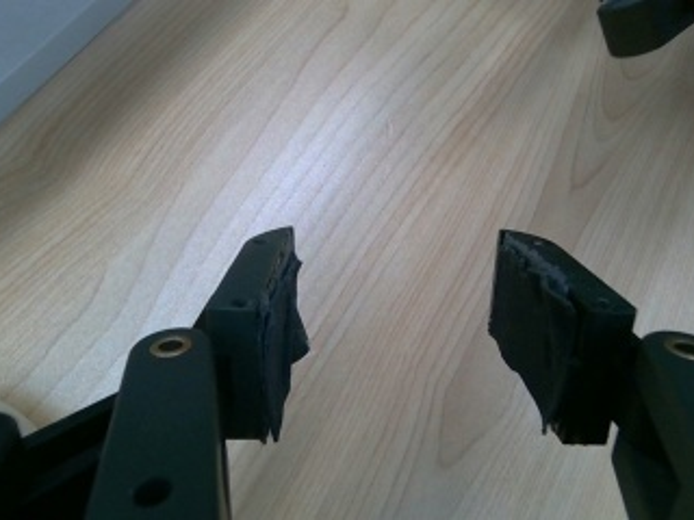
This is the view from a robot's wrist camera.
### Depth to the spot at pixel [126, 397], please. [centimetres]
Around 6.1cm.

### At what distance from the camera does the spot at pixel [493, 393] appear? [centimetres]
Around 16.7cm.

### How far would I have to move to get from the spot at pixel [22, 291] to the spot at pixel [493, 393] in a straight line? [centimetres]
Around 16.2cm.

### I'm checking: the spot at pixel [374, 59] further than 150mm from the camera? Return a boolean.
True

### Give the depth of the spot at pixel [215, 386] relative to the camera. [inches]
Around 2.5in.

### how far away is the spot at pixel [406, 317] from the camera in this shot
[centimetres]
Around 17.1cm.

